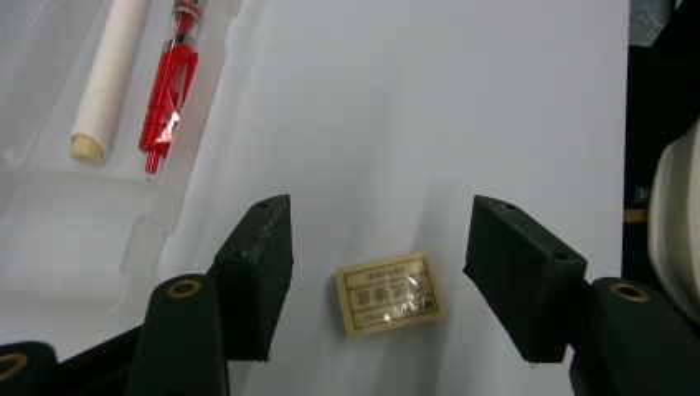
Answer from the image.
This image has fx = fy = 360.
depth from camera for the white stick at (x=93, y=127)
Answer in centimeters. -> The depth is 13.7 cm.
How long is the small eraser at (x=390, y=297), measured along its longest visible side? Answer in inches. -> Best guess, 1.3 in.
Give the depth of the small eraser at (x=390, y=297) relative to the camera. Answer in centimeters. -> Roughly 12.2 cm from the viewpoint.
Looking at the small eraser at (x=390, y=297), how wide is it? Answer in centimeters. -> About 2.2 cm, judging by the image.
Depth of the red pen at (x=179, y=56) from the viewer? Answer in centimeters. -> I'd estimate 15.0 cm.
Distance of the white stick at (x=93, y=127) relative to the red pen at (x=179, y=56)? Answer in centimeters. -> About 4.4 cm, straight-line.
